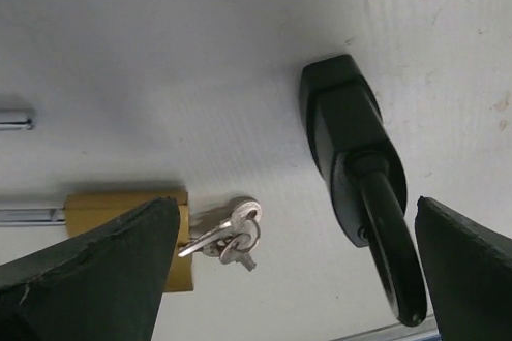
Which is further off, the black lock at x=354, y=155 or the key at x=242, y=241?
The key
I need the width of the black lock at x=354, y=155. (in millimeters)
25 millimeters
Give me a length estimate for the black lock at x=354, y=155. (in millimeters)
91 millimeters
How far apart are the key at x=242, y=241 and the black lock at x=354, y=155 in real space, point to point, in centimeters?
10.8 centimeters
